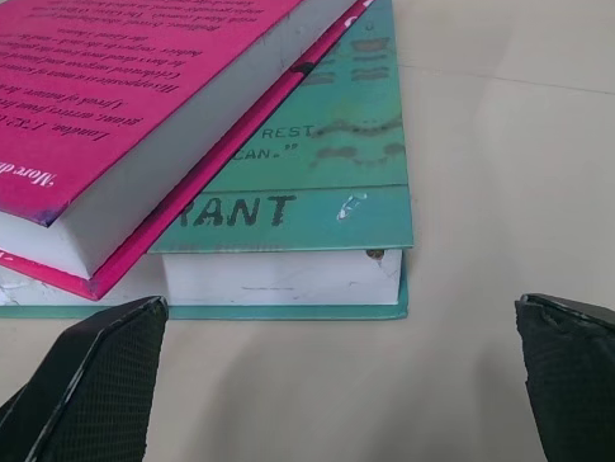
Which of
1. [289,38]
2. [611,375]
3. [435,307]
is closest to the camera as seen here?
[611,375]

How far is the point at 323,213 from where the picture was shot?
0.486 feet

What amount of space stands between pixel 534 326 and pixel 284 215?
7.9cm

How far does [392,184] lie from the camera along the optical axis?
0.15m

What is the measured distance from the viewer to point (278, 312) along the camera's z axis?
0.16m

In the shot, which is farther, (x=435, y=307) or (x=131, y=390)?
(x=435, y=307)

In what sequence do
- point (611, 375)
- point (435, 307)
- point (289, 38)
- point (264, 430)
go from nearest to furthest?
point (611, 375)
point (264, 430)
point (435, 307)
point (289, 38)

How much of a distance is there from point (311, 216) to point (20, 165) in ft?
0.26

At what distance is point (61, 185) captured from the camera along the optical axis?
0.12 m

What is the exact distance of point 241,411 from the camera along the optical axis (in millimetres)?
135

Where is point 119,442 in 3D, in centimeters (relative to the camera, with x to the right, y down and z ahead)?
(-2.8, 3.2, 7.3)

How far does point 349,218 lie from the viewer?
14.5 cm

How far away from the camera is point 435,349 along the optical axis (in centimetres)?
14.3

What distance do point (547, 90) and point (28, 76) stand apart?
223mm

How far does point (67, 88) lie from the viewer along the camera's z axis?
0.17 meters

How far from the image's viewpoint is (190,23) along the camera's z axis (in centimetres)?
20.0

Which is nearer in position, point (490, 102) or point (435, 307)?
point (435, 307)

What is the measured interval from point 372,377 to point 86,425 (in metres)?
0.09

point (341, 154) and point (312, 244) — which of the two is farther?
point (341, 154)

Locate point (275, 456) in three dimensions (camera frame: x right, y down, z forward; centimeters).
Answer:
(-0.8, 5.8, 12.4)

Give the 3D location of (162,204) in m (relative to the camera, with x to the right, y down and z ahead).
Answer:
(-0.044, -0.008, 0.151)

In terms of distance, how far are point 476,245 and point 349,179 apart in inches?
1.99

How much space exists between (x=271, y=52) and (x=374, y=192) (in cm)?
7.9
